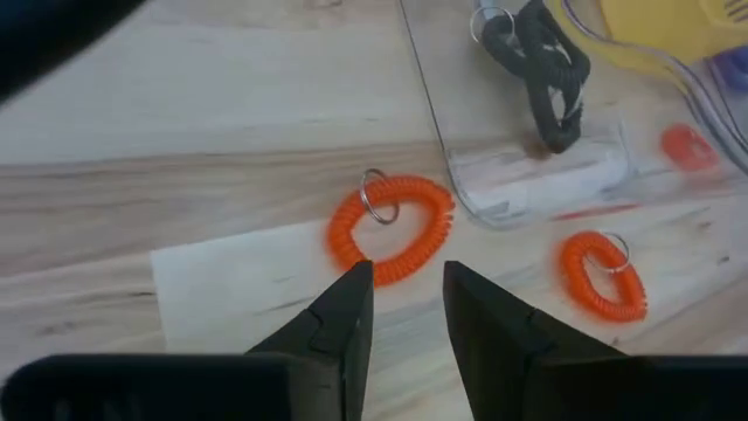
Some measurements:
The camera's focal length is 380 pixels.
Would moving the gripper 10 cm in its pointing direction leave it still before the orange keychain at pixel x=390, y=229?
no
